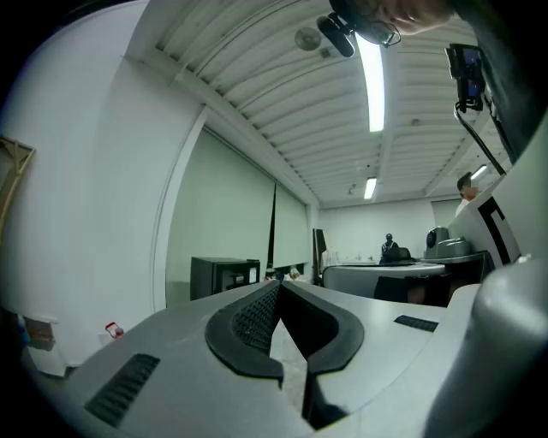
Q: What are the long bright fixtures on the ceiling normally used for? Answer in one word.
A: Lighting
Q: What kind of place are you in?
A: I am in an indoor room with white walls and a ribbed white ceiling.
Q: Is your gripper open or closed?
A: Partly open
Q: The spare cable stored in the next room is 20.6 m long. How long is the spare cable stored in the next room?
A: The spare cable is 20.6 m long.
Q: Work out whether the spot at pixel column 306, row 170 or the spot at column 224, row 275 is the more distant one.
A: the spot at pixel column 306, row 170
